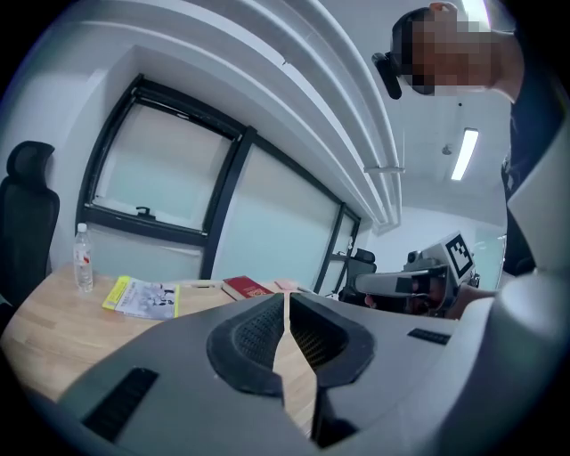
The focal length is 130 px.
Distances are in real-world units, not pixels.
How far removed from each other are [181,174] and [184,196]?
0.505 feet

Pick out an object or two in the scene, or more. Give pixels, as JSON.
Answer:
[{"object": "booklet", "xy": [141, 296]}]

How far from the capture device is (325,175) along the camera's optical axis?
1.40 meters

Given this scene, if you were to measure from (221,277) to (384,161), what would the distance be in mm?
1880

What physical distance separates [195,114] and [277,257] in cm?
143.6

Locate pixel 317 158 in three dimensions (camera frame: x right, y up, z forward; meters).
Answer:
(0.292, 0.624, 1.132)

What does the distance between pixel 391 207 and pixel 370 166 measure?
5.067 ft

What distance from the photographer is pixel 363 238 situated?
2635 mm

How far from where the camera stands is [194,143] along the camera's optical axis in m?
0.73

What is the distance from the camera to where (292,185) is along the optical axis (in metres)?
1.40

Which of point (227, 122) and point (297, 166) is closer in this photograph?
point (227, 122)

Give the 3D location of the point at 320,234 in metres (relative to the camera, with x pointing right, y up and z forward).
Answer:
(0.500, -0.110, 1.897)

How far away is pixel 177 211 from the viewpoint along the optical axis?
77.0 cm

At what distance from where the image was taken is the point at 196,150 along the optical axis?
75.5 centimetres

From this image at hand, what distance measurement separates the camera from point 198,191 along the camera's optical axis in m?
0.84

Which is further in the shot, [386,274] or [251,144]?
[251,144]

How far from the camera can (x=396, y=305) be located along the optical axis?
145 millimetres

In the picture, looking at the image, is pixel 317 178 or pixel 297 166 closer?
pixel 297 166
